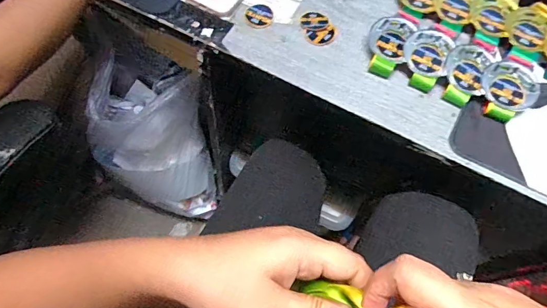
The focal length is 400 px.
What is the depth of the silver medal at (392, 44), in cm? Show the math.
Edge pixels: (401, 11), (373, 74)
True size ~ 8.5 cm
Size in the image = sqrt((401 - 373)**2 + (74 - 11)**2) = 69 px
Depth = focal length * true size / size in the image = 400 * 8.5 / 69 = 49.3 cm
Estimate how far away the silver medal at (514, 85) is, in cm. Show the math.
Edge pixels: (481, 85), (540, 85)
True size ~ 6.7 cm
Size in the image = 540 - 481 = 59 px
Depth = focal length * true size / size in the image = 400 * 6.7 / 59 = 45.4 cm
